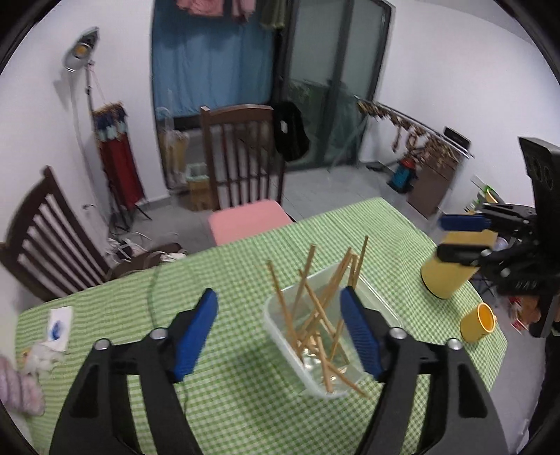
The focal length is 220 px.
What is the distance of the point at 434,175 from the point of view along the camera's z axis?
5.781 feet

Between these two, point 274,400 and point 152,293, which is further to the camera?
point 152,293

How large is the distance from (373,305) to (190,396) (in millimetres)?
349

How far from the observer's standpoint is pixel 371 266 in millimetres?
537

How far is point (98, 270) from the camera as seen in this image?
2.283 ft

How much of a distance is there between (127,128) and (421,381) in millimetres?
1928

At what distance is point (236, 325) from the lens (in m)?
0.40

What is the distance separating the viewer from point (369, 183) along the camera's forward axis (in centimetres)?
244.7

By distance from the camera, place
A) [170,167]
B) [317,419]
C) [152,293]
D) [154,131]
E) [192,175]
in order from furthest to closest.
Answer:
[170,167] > [192,175] > [154,131] > [152,293] > [317,419]

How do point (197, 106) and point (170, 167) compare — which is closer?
point (170, 167)

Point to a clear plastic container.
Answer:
(316,383)

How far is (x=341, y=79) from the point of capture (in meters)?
1.75

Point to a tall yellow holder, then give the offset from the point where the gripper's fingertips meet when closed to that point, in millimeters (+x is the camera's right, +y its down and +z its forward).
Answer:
[444, 277], offset (446, 75, 310)

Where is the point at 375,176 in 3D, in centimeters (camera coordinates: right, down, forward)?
(131.6, -80.5, 260.8)

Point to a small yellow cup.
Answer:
[478,322]

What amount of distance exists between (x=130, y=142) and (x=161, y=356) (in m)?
1.53

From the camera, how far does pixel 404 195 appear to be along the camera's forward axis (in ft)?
7.77

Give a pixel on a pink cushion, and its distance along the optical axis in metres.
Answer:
(249,222), 0.977 metres

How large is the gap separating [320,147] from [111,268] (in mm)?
2345

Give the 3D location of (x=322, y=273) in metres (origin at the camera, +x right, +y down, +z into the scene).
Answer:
(0.063, 0.052, 0.295)

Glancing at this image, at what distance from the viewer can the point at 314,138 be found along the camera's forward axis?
2265mm

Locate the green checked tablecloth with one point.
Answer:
(228, 385)
